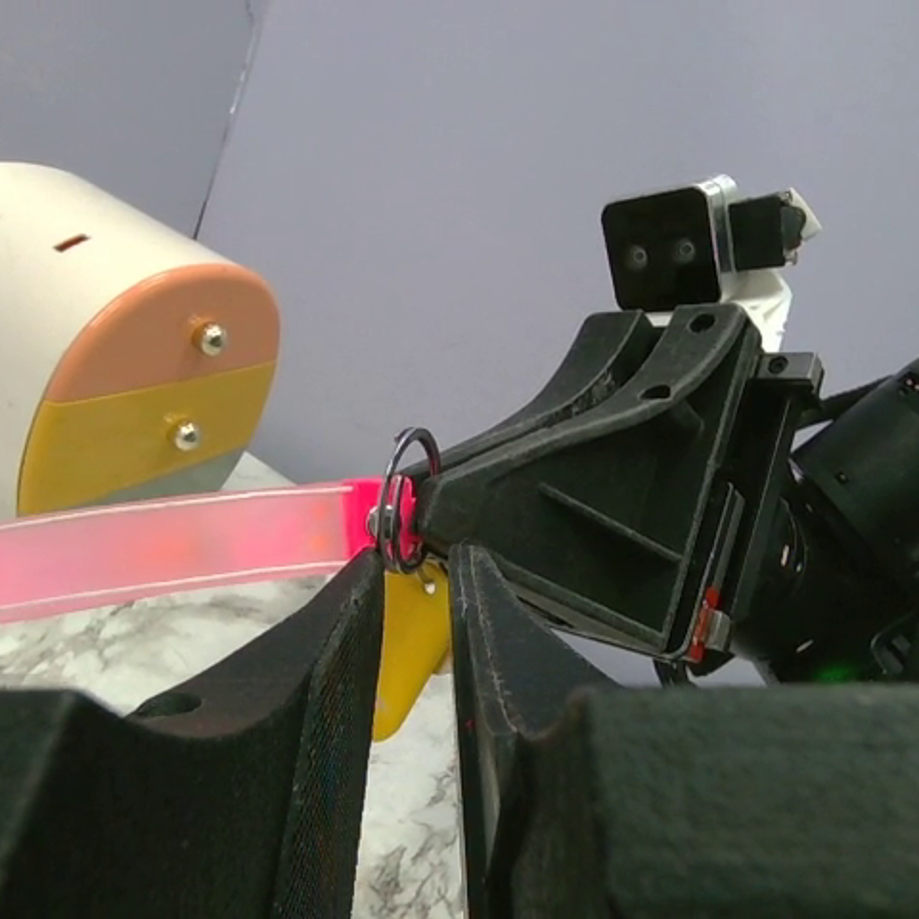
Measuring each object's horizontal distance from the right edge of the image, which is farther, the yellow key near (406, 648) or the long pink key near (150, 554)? The long pink key.
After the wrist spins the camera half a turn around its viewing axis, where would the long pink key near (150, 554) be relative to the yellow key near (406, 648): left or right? Right.
